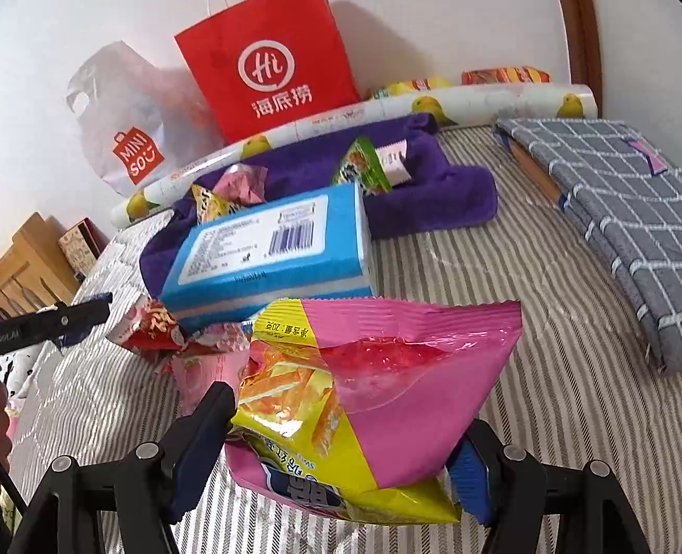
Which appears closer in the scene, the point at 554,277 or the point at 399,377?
the point at 399,377

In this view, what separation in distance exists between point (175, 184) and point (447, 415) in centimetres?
52.3

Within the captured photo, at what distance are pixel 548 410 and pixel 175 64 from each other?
0.743m

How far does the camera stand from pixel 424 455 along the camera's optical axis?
3.00 inches

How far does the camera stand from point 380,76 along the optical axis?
1.677 feet

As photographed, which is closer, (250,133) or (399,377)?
(399,377)

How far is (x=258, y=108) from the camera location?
0.446m

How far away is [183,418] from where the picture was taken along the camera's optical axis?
0.083 meters

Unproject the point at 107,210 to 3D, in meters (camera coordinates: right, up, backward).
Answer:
(-0.635, 0.199, -0.697)

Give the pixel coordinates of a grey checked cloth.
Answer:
[647, 231]

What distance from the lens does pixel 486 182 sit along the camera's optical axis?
246mm

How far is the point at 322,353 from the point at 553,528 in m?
0.148

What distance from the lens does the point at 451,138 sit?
0.400 m

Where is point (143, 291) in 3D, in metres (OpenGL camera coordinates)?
(-0.242, -0.014, -0.339)

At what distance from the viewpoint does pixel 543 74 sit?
40.3 cm

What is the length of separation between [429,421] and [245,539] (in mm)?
143

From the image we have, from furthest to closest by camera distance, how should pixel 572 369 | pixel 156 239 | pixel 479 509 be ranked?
pixel 156 239, pixel 572 369, pixel 479 509

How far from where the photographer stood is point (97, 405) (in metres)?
0.226
